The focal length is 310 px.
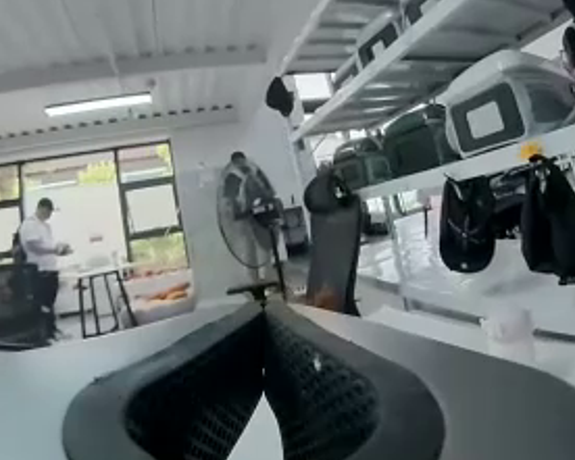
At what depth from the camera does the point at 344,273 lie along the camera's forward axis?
4.130 ft

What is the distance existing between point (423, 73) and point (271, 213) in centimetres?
142.6

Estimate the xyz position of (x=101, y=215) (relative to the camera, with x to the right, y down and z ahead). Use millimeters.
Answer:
(-2894, -120, 4448)

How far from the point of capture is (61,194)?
13.879 feet

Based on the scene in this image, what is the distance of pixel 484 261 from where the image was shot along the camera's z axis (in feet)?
2.750

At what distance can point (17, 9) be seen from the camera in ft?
5.633

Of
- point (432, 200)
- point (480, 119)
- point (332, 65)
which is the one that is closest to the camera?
point (480, 119)

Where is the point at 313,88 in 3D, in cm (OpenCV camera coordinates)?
(64.1, -319.3, 662.3)

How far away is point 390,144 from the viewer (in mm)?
1293

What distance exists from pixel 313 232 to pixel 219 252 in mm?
3502

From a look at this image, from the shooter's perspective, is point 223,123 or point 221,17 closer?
point 221,17

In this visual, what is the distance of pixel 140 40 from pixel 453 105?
3.303 m

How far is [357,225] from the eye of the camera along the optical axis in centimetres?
120.8

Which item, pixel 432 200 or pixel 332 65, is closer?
pixel 332 65

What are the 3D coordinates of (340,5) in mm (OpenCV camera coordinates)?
(287, -1088, 1275)

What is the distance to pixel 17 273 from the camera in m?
1.629

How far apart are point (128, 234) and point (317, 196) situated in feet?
13.350

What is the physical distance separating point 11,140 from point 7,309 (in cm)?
414.7

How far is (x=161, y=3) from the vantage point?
2.289 metres

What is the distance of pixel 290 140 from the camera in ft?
6.641

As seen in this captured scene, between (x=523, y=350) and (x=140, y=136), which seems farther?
(x=140, y=136)

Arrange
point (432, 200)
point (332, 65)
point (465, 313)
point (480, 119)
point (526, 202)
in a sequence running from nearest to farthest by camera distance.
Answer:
point (526, 202) < point (480, 119) < point (465, 313) < point (332, 65) < point (432, 200)

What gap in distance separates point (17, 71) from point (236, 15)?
2.639 meters
